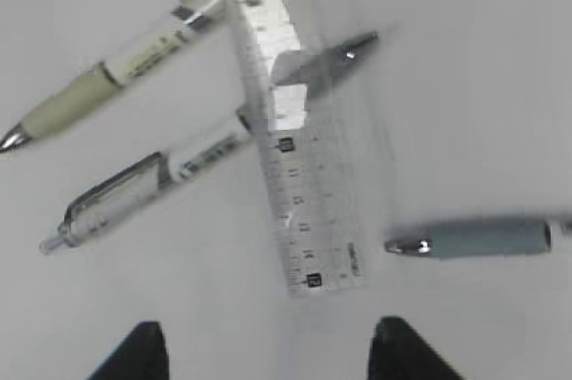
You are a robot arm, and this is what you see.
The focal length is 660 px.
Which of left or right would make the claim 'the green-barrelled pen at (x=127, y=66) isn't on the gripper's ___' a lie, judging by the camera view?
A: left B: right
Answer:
A
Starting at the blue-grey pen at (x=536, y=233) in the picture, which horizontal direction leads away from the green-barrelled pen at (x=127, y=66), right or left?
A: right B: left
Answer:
A
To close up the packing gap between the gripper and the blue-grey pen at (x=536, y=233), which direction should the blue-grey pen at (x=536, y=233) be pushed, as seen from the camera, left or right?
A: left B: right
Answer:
A
